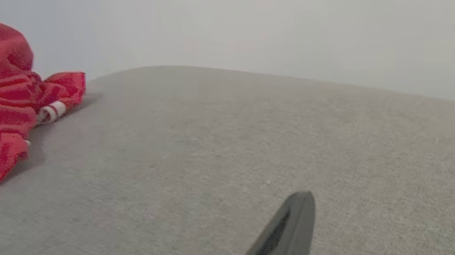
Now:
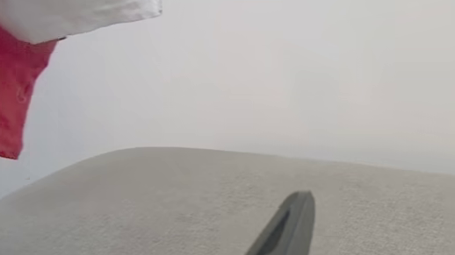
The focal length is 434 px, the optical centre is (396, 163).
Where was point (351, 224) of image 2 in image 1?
[392, 160]
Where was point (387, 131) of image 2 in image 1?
[437, 58]
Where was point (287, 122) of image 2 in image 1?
[323, 45]
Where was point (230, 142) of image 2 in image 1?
[261, 66]
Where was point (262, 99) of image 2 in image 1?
[295, 17]
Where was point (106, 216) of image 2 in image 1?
[104, 135]
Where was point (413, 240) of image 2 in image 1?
out of view
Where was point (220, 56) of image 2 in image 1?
out of view
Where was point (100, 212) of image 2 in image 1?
[99, 130]
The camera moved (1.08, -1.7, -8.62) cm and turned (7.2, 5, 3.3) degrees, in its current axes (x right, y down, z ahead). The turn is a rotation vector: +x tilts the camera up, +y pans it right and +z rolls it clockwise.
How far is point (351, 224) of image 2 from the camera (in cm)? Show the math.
In image 1: (392, 160)
Lens distortion: small
Without the rotation = (392, 160) rotated by (-7.2, -5, -3.3) degrees = (355, 216)
Shift in y = 216 - 224 = -8 px, too small to triangulate
Depth by eye ~ 36.3 cm
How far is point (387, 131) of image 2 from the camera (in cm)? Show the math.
In image 1: (437, 58)
Lens distortion: small
Without the rotation = (437, 58) rotated by (-7.2, -5, -3.3) degrees = (394, 114)
Shift in y = 114 - 131 = -17 px
Pixels from centre = 114 - 163 = -49 px
Depth = (focal length * move down - pixels from centre * move ahead) / shift = (434 * (-1.7) - (-49) * (-8.62)) / (-17) = (-737.8 - 422.38) / (-17) = -1160.18 / (-17) = 68.2 cm
